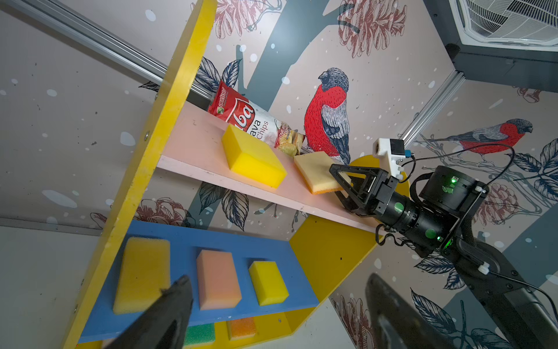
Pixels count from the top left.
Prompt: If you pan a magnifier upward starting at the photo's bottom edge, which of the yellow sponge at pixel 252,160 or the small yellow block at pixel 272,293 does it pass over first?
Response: the small yellow block

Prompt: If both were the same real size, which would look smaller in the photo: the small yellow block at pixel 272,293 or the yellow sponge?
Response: the small yellow block

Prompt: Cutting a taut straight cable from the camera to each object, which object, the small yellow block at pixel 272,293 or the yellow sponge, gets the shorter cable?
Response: the yellow sponge

